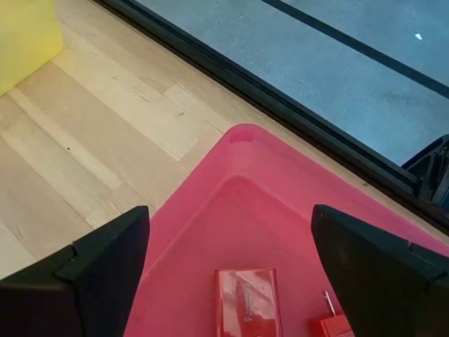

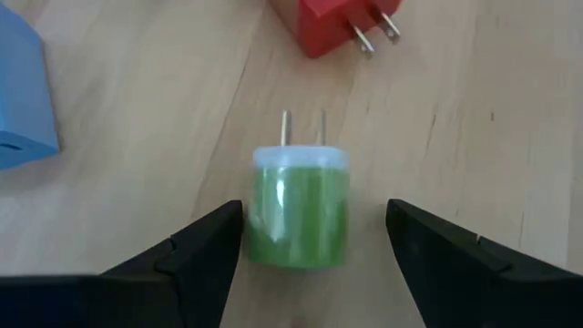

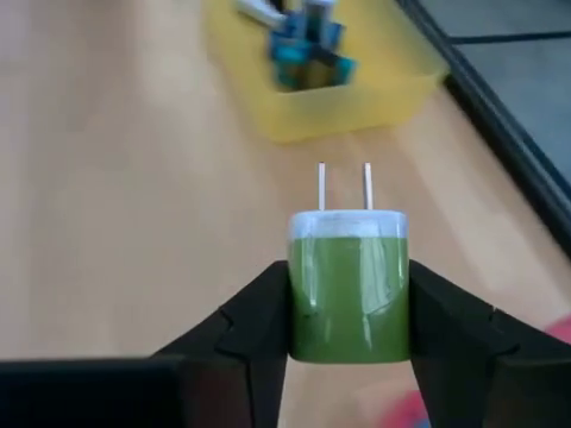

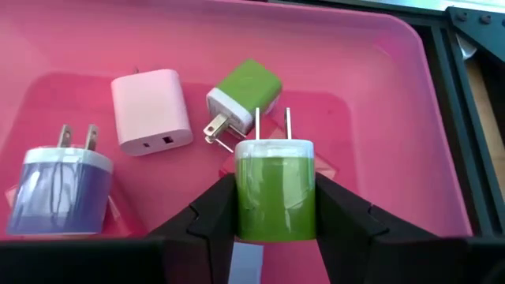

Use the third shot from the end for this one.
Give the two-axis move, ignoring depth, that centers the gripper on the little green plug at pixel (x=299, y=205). 0.8 cm to the left; 1.3 cm up
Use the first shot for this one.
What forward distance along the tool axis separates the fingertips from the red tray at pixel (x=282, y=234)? About 12.8 cm
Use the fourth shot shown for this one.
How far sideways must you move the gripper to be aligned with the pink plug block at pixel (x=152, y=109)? 6.9 cm to the left
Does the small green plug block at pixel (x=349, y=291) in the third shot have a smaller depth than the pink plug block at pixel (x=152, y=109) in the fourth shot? Yes
